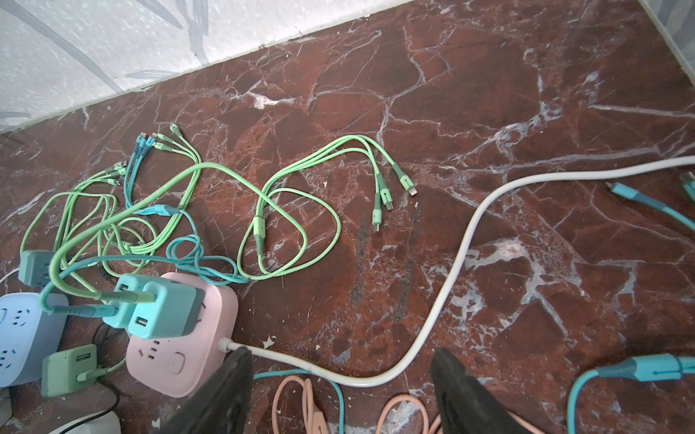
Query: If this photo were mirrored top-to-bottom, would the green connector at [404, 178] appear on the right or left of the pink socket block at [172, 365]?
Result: right
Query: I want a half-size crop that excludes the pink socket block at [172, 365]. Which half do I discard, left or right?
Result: left
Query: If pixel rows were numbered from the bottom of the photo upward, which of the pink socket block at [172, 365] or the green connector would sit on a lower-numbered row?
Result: the pink socket block
